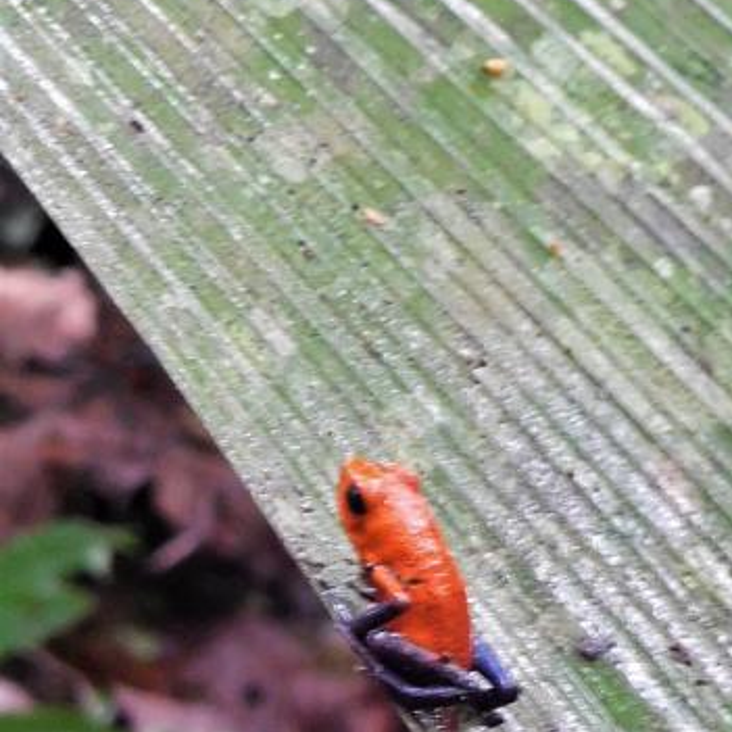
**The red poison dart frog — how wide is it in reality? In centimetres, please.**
Just about 0.9 cm.

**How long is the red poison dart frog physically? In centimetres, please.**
It's 2.2 cm long.

